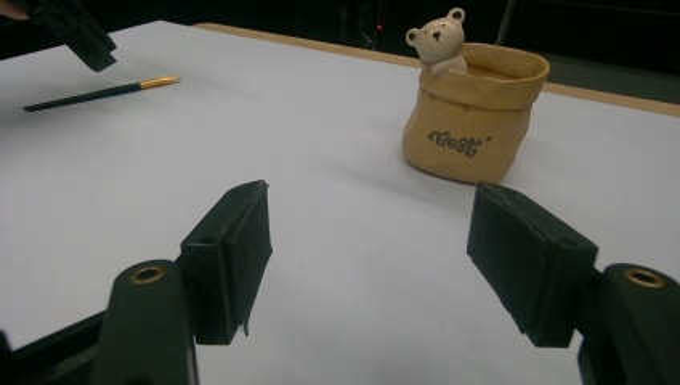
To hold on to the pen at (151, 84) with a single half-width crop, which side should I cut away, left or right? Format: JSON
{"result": "right"}

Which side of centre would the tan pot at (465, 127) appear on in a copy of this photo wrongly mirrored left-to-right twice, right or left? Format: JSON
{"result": "right"}

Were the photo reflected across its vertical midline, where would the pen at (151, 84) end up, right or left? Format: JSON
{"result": "right"}

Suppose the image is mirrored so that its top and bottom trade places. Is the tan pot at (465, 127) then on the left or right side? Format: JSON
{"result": "right"}

